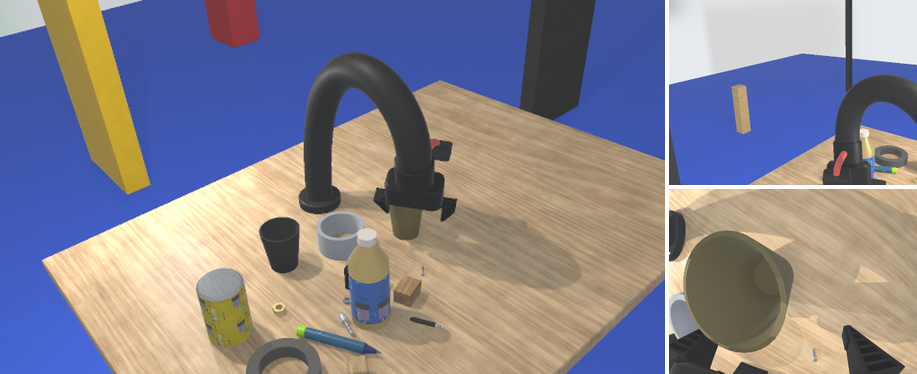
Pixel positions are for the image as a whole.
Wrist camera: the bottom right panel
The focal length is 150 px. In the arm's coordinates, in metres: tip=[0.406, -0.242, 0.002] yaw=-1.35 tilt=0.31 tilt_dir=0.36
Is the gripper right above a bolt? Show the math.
Bolt: pixel (814, 356)
Where the gripper would land: (792, 303)
Offset right in the picture: about 0.028 m
Offset up in the picture: about -0.075 m
Picture right, in the arm's axes = (cos(yaw), sin(yaw)) = (cos(-1.35), sin(-1.35)) = (0.219, -0.976)
Picture up, in the arm's axes = (-sin(yaw), cos(yaw)) = (0.976, 0.219)
Move = offset right * picture right + offset up * picture up = 0.028 * (0.219, -0.976) + (-0.075) * (0.976, 0.219) = (-0.067, -0.044) m
New position = tip + move = (0.406, -0.242) + (-0.067, -0.044) = (0.339, -0.286) m
Length of the move = sqrt((-0.067)^2 + (-0.044)^2) = 0.080 m
Lined up (within 0.02 m)? 0.080 >= 0.02, so no
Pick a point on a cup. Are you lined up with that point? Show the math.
Cup: pixel (737, 291)
Where the gripper would land: (792, 303)
Offset right in the picture: about -0.047 m
Offset up in the picture: about 0.024 m
Picture right, in the arm's axes = (cos(yaw), sin(yaw)) = (cos(-1.35), sin(-1.35)) = (0.219, -0.976)
Picture up, in the arm's axes = (-sin(yaw), cos(yaw)) = (0.976, 0.219)
Move = offset right * picture right + offset up * picture up = -0.047 * (0.219, -0.976) + 0.024 * (0.976, 0.219) = (0.013, 0.051) m
New position = tip + move = (0.406, -0.242) + (0.013, 0.051) = (0.419, -0.191) m
Length of the move = sqrt(0.013^2 + 0.051^2) = 0.053 m
Lined up (within 0.02 m)? 0.053 >= 0.02, so no
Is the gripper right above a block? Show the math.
Block: pixel (751, 372)
Where the gripper would land: (792, 303)
Offset right in the picture: about -0.065 m
Offset up in the picture: about -0.110 m
Picture right, in the arm's axes = (cos(yaw), sin(yaw)) = (cos(-1.35), sin(-1.35)) = (0.219, -0.976)
Picture up, in the arm's axes = (-sin(yaw), cos(yaw)) = (0.976, 0.219)
Move = offset right * picture right + offset up * picture up = -0.065 * (0.219, -0.976) + (-0.110) * (0.976, 0.219) = (-0.122, 0.039) m
New position = tip + move = (0.406, -0.242) + (-0.122, 0.039) = (0.284, -0.203) m
Length of the move = sqrt((-0.122)^2 + 0.039^2) = 0.128 m
Lined up (within 0.02 m)? 0.128 >= 0.02, so no
